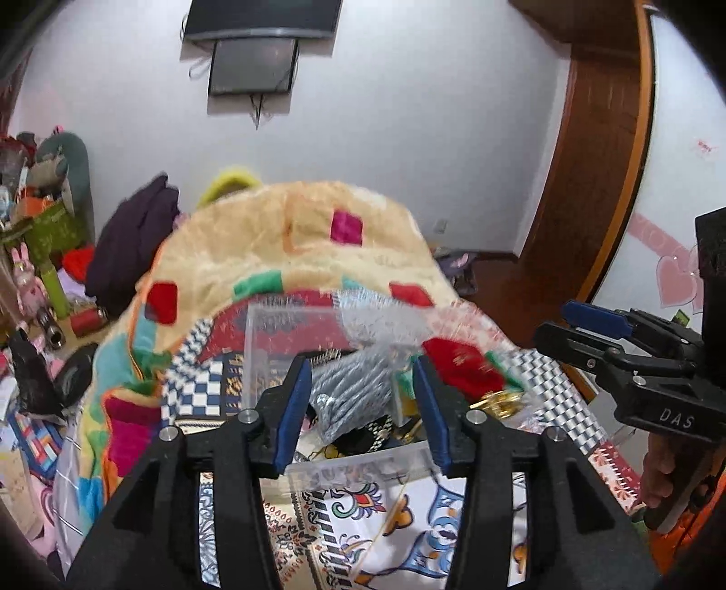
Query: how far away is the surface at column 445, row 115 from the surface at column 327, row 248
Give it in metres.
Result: Best guess: 1.287 m.
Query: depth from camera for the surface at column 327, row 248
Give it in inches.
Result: About 24.4 in from the camera.
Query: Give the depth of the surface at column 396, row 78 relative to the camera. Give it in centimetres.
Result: That's 113.3 cm.
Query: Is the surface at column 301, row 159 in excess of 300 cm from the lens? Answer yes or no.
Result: no
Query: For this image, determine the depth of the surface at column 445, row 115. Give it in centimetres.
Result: 132.6 cm, roughly.
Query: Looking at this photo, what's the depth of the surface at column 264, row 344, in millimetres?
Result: 275 mm.
